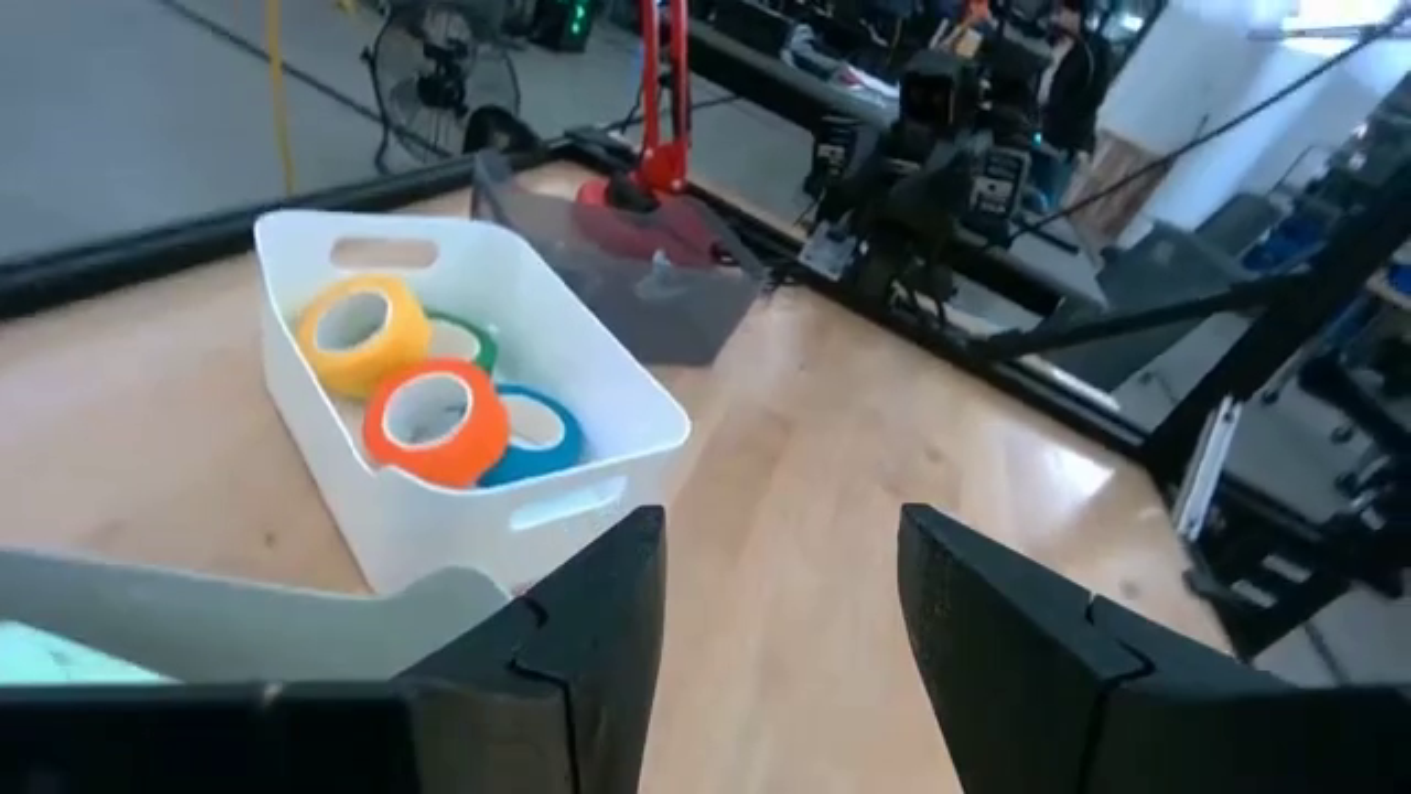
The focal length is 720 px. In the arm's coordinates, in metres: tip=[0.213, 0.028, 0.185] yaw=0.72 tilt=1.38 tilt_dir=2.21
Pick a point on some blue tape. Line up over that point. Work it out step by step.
Blue tape: at (525, 459)
Spot straight below the gripper: below the image
Gap right in the image ≈ -0.041 m
Gap up in the image ≈ 0.197 m
Image right, in the arm's axes = (cos(yaw), sin(yaw)) = (cos(0.72), sin(0.72)) = (0.752, 0.659)
Image up, in the arm's axes = (-sin(yaw), cos(yaw)) = (-0.659, 0.752)
Move = gap right × image right + gap up × image up = -0.041 × (0.752, 0.659) + 0.197 × (-0.659, 0.752) = (-0.161, 0.121) m
Target = tip + move = (0.213, 0.028) + (-0.161, 0.121) = (0.052, 0.149) m
Distance to move = √((-0.161)² + 0.121²) = 0.201 m
Lined up before moving (within 0.02 m)? 0.201 ≥ 0.02, so no
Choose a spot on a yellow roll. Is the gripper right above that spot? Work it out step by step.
Yellow roll: at (364, 329)
Spot straight below the gripper: below the image
Gap right in the image ≈ -0.142 m
Gap up in the image ≈ 0.247 m
Image right, in the arm's axes = (cos(yaw), sin(yaw)) = (cos(0.72), sin(0.72)) = (0.752, 0.659)
Image up, in the arm's axes = (-sin(yaw), cos(yaw)) = (-0.659, 0.752)
Move = gap right × image right + gap up × image up = -0.142 × (0.752, 0.659) + 0.247 × (-0.659, 0.752) = (-0.270, 0.092) m
Target = tip + move = (0.213, 0.028) + (-0.270, 0.092) = (-0.057, 0.120) m
Distance to move = √((-0.270)² + 0.092²) = 0.285 m
Lined up (within 0.02 m)? 0.285 ≥ 0.02, so no
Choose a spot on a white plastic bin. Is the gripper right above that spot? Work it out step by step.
White plastic bin: at (508, 530)
Spot straight below the gripper: below the image
Gap right in the image ≈ -0.038 m
Gap up in the image ≈ 0.130 m
Image right, in the arm's axes = (cos(yaw), sin(yaw)) = (cos(0.72), sin(0.72)) = (0.752, 0.659)
Image up, in the arm's axes = (-sin(yaw), cos(yaw)) = (-0.659, 0.752)
Move = gap right × image right + gap up × image up = -0.038 × (0.752, 0.659) + 0.130 × (-0.659, 0.752) = (-0.114, 0.073) m
Target = tip + move = (0.213, 0.028) + (-0.114, 0.073) = (0.099, 0.101) m
Distance to move = √((-0.114)² + 0.073²) = 0.135 m
Lined up (within 0.02 m)? 0.135 ≥ 0.02, so no
